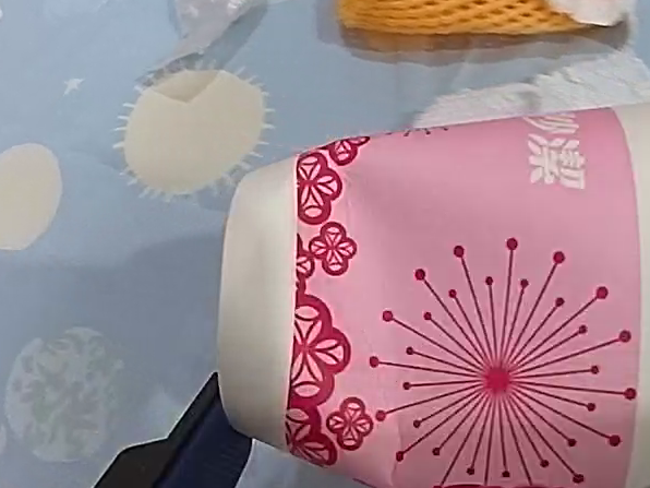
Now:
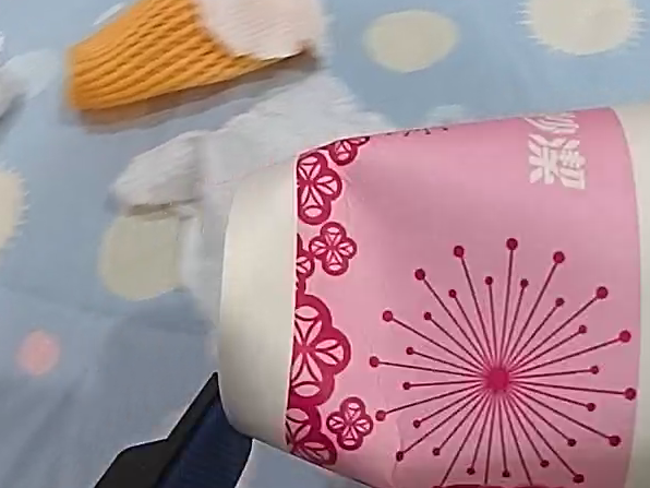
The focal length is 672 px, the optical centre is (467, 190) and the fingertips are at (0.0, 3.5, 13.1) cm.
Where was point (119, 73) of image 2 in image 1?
out of view
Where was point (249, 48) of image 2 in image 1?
[569, 7]
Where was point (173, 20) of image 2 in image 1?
out of view
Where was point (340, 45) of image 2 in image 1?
[643, 26]
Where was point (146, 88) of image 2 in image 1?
[446, 23]
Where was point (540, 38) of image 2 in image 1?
out of view
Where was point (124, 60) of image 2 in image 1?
out of view
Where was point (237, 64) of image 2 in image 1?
[549, 20]
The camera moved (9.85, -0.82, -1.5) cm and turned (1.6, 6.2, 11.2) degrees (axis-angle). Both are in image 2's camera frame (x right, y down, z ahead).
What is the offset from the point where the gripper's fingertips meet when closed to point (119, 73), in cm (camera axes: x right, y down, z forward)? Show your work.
Same point in image 1: out of view, so can't triangulate
Depth by eye ≈ 27.1 cm
Right of the camera ≈ -15.7 cm
Down from the camera ≈ -5.3 cm
Offset = (right, down, depth) - fingertips = (-15.7, -5.3, 27.1) - (0.0, 3.5, 13.1) = (-15.7, -8.8, 14.0) cm
Between the fingers? no
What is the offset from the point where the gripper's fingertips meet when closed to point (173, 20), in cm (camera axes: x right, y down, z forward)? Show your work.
Same point in image 1: out of view, so can't triangulate
Depth by eye ≈ 28.4 cm
Right of the camera ≈ -13.6 cm
Down from the camera ≈ -7.9 cm
Offset = (right, down, depth) - fingertips = (-13.6, -7.9, 28.4) - (0.0, 3.5, 13.1) = (-13.6, -11.4, 15.3) cm
Between the fingers? no
